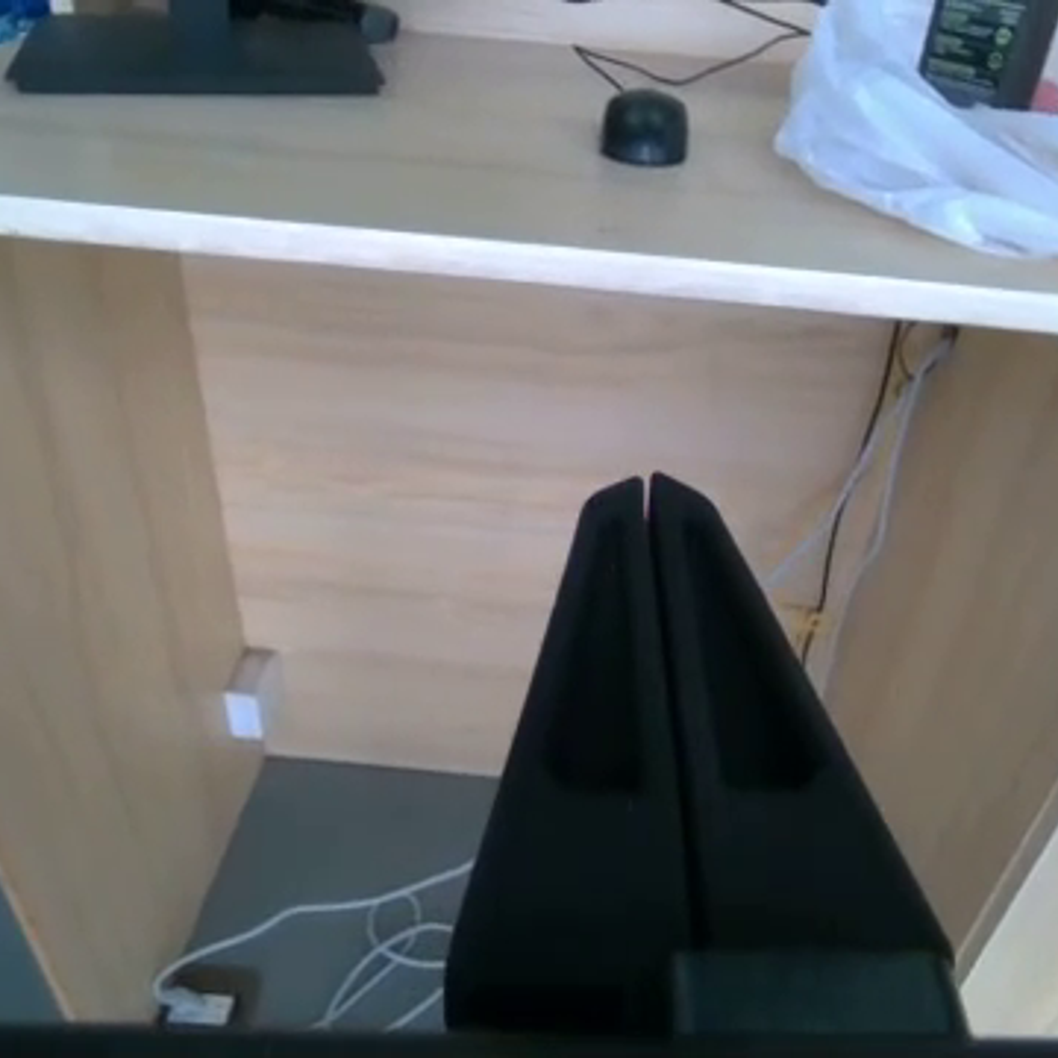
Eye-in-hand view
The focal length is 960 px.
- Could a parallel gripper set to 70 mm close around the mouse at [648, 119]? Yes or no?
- Yes.
